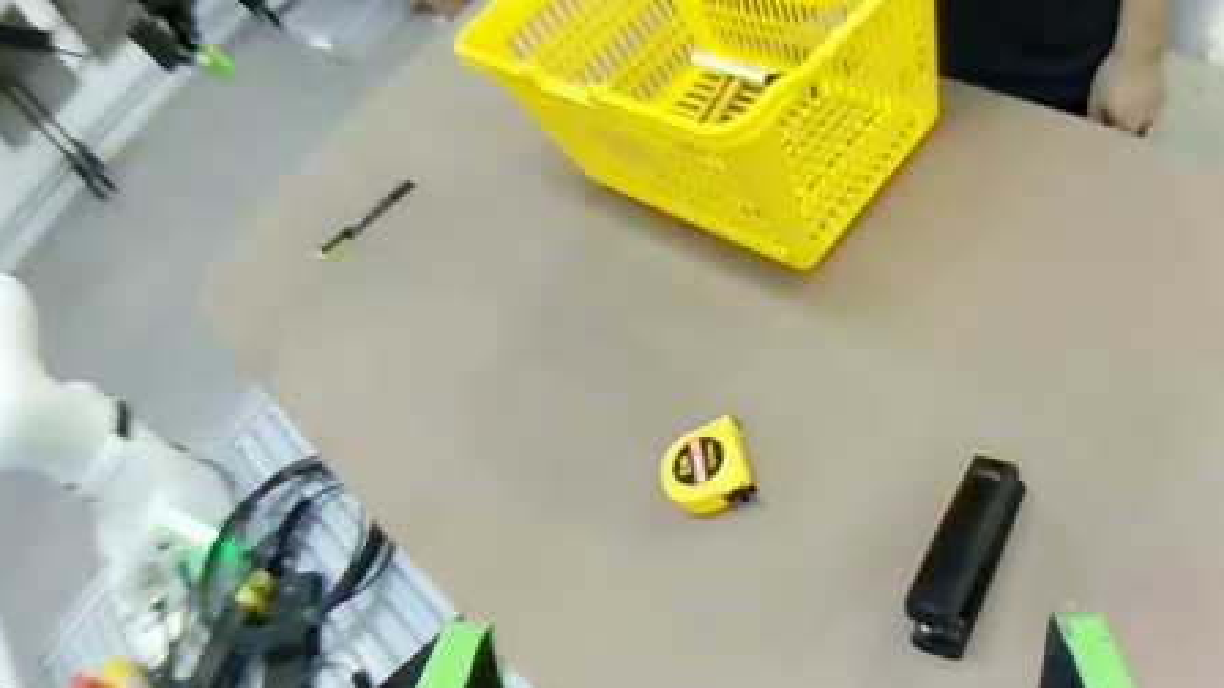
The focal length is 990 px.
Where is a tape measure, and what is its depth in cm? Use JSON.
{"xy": [708, 476], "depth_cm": 65.9}
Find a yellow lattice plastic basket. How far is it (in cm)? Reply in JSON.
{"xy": [719, 45], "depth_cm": 94.7}
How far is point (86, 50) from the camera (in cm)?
332.2
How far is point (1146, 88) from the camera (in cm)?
96.5
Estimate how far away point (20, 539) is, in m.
2.38
